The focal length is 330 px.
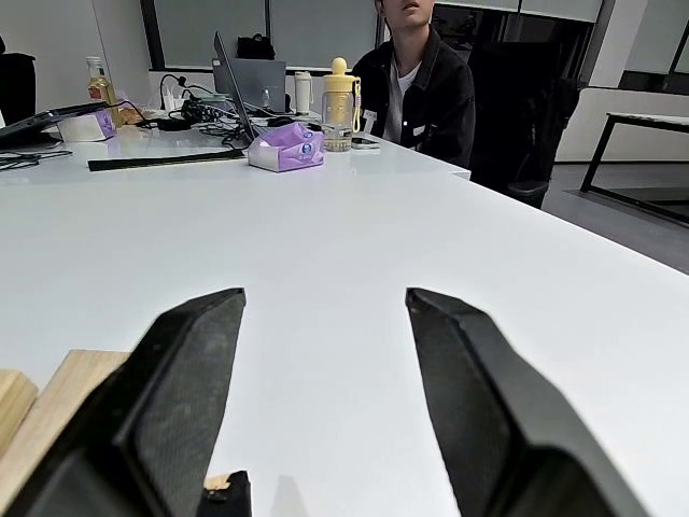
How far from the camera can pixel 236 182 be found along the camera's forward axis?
513 millimetres

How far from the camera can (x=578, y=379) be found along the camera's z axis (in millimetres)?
178

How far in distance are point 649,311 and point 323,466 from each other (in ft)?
0.83

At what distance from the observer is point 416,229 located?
1.177ft

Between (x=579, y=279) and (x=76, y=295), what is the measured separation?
389 mm

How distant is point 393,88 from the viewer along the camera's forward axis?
1.04 m

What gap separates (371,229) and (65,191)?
428 mm

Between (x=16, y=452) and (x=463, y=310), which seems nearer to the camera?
(x=463, y=310)

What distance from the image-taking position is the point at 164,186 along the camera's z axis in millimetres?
479

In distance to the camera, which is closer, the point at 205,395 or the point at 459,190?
the point at 205,395

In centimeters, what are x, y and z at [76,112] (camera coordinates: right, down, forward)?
(-60.2, -38.2, 75.5)

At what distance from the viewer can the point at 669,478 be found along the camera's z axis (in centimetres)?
13.1

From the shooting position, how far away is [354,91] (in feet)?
2.37

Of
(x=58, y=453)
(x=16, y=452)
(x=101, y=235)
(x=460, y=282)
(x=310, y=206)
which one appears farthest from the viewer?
(x=310, y=206)

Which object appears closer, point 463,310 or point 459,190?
point 463,310

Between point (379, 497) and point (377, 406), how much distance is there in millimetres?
41

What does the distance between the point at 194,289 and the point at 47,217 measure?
25.7 cm

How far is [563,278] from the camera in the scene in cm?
27.0

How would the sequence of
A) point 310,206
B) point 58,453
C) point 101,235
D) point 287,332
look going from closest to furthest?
point 58,453
point 287,332
point 101,235
point 310,206

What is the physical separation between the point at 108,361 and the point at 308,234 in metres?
0.22

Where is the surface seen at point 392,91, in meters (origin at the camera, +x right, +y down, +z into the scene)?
(0.179, -0.591, 1.042)

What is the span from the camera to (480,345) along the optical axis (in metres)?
0.06

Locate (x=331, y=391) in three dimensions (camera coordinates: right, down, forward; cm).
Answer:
(-0.3, 5.9, 16.9)
